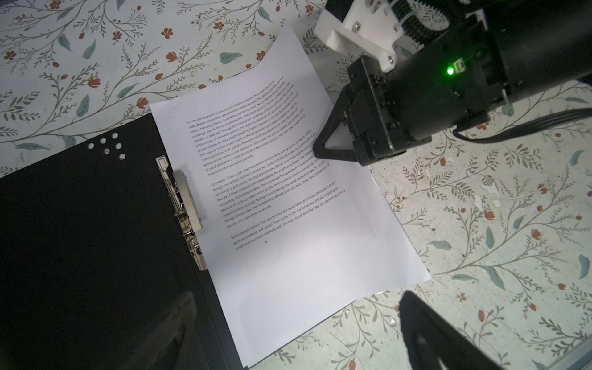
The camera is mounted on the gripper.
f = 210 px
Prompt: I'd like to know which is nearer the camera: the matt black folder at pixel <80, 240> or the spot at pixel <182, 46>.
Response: matt black folder at pixel <80, 240>

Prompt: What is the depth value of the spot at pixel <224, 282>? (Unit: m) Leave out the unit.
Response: 0.227

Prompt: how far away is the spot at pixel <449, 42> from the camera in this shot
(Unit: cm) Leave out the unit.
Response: 12.8

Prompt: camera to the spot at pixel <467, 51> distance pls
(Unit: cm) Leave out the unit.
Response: 12.0

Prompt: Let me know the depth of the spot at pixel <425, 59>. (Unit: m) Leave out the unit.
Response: 0.138

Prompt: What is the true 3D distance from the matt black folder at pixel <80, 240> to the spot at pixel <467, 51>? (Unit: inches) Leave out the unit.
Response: 15.2

